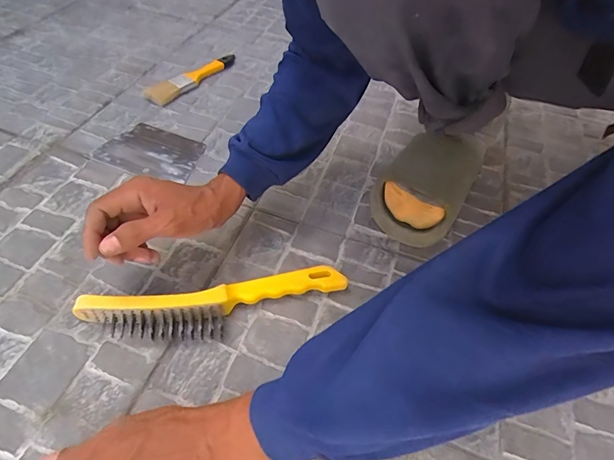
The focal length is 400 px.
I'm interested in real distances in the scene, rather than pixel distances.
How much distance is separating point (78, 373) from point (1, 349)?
7.8 cm

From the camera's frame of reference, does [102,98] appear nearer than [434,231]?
No

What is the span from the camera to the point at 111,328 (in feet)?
1.211

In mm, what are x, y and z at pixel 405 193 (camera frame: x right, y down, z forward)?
(115, -43, 481)

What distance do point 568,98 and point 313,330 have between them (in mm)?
410

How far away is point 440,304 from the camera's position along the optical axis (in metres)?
0.203

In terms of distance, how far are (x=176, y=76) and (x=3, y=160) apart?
0.291 meters

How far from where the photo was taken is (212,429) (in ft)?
0.936

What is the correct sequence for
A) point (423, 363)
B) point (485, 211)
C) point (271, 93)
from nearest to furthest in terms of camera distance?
point (423, 363) < point (271, 93) < point (485, 211)

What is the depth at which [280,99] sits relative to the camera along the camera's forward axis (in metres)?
0.418

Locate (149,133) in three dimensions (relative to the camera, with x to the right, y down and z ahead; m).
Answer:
(-0.228, -0.139, 0.574)

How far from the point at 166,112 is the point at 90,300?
1.156 ft

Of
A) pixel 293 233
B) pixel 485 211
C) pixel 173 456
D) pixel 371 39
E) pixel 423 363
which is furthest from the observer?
pixel 485 211

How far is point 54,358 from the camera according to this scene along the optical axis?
0.353 metres

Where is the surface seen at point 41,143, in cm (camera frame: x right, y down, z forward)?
(-36.8, -12.0, 54.2)

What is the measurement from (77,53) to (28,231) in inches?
17.01

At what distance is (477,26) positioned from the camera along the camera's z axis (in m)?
0.241

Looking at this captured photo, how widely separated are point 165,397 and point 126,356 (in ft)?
0.183

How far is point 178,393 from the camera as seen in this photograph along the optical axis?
13.74 inches

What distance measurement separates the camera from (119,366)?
358 mm

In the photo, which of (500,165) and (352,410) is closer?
(352,410)

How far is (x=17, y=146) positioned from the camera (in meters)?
0.534

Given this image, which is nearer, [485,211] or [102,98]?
[485,211]
